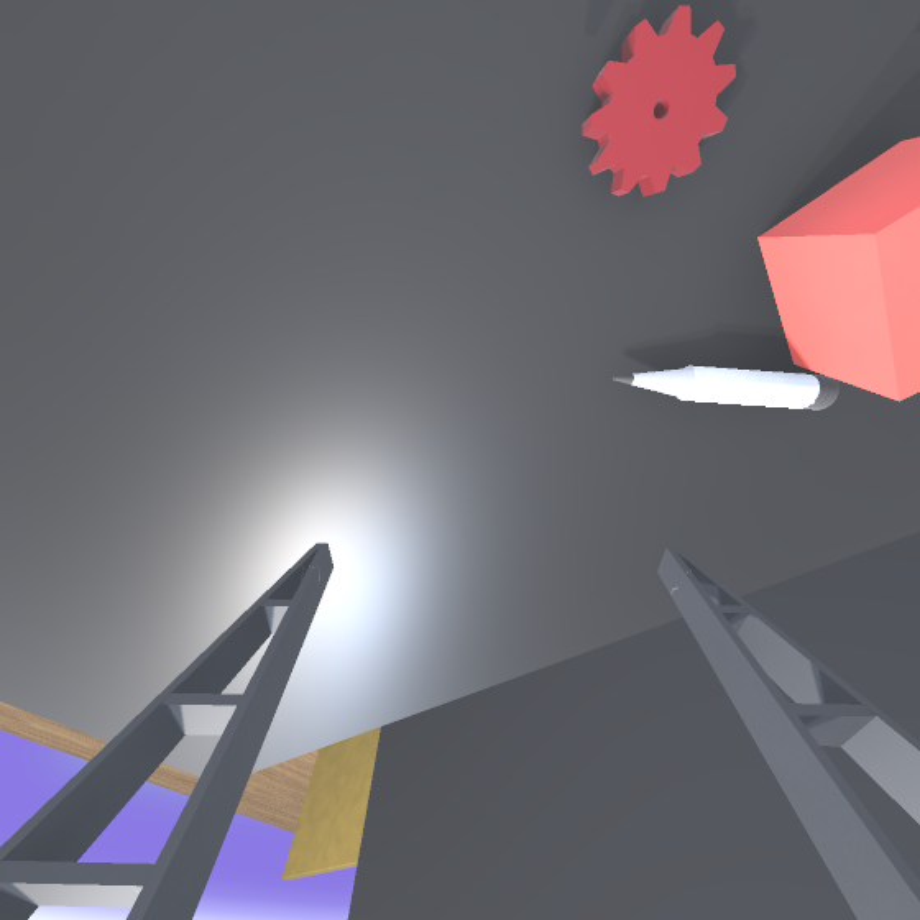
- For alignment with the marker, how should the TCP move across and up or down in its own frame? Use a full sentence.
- Pointing the fingers straight at the marker calls for a shift of 131 mm right and 21 mm up.
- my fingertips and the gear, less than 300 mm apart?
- yep
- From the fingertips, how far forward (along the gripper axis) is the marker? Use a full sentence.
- Ignoring sideways offset, the marker is ahead of the fingertips along the approach axis by 100 mm.
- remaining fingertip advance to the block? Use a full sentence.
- In the gripper's forward direction, the gap from the tips to the block measures 72 mm.
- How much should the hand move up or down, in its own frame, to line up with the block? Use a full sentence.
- Viewed through the wrist-mounted camera, the block is displaced vertically from the gripper's boresight by 72 mm up.
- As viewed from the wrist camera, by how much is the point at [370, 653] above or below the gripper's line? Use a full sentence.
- The TCP, moving up or down in the tool frame to center on the point at [370, 653], needs to go 246 mm down.
